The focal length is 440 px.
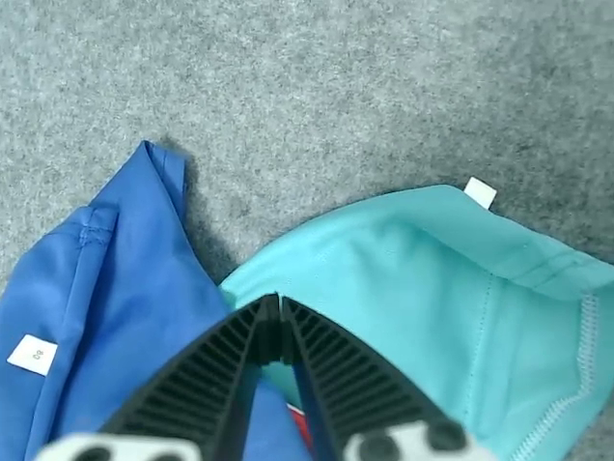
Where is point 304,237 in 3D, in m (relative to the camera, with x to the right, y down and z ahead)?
(-0.001, 0.003, 0.207)

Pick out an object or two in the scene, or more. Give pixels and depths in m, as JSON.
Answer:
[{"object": "teal shirt", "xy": [432, 290], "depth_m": 0.195}, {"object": "blue shirt", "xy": [86, 290], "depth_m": 0.209}]

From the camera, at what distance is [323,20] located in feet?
0.71

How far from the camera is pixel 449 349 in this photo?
0.631 feet

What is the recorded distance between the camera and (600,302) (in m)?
0.19

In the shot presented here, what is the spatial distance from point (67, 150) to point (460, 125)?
210 mm

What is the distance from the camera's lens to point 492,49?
0.20 metres

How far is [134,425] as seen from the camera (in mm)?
81

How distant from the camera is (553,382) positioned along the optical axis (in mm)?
196

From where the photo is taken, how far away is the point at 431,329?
0.633 feet

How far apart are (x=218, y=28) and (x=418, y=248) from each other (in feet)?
0.49

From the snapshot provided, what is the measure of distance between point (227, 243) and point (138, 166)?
0.195 ft

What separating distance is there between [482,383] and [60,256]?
0.21 metres

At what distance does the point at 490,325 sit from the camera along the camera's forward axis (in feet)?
0.65

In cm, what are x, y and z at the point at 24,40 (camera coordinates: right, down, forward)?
(-15.7, -10.6, 24.1)
